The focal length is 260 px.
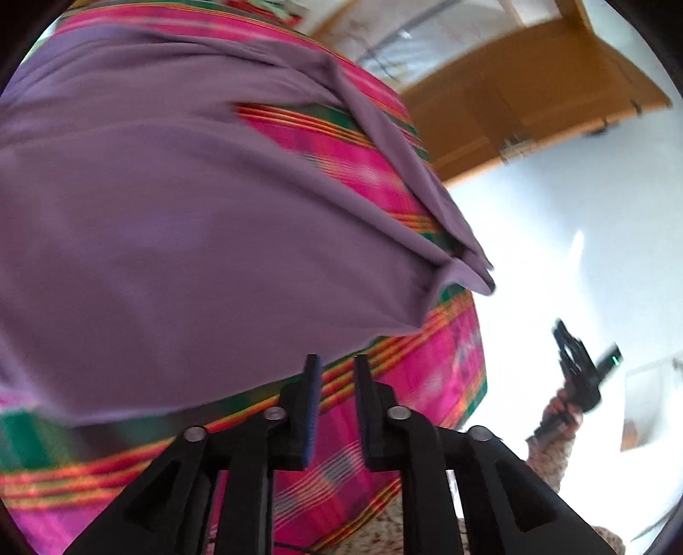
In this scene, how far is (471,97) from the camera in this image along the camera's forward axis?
39.19 inches

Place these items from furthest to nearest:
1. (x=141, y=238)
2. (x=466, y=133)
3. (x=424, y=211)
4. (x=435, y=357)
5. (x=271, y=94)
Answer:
(x=466, y=133)
(x=424, y=211)
(x=435, y=357)
(x=271, y=94)
(x=141, y=238)

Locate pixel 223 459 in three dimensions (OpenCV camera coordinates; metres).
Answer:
(-0.037, 0.052, 0.065)

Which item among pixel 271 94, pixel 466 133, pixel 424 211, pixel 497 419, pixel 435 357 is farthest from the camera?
pixel 497 419

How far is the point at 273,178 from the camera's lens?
20.1cm

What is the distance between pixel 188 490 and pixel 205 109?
0.24 m

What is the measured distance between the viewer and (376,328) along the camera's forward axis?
9.83 inches

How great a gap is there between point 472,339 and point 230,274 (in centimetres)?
40.9

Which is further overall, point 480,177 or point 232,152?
point 480,177

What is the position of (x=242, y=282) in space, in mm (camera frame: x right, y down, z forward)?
(-66, -7, 168)

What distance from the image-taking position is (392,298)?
0.914 feet

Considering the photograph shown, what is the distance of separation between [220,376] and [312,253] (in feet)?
0.40

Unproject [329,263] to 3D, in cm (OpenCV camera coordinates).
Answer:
(-1.0, -2.6, 22.8)

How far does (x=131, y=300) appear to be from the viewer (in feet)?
0.37

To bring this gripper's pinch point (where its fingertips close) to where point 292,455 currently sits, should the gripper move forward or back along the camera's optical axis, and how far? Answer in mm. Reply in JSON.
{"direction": "back", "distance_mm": 64}

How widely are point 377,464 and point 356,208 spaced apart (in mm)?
229

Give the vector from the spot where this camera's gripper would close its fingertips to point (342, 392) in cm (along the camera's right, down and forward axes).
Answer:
(0.2, 4.9, 8.1)

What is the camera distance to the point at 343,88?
0.27 m

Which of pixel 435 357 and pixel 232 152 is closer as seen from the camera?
pixel 232 152

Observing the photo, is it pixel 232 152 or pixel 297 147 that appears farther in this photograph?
pixel 297 147

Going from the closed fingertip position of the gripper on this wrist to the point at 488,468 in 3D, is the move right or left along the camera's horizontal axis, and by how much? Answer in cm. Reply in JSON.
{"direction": "right", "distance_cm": 4.2}

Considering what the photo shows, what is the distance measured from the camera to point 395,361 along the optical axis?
0.878ft

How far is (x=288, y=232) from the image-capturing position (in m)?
0.20

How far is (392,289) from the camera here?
282 mm

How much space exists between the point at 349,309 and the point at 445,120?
141.7 centimetres

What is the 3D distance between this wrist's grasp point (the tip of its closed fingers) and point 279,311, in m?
0.07

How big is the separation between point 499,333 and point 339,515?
1.29 m
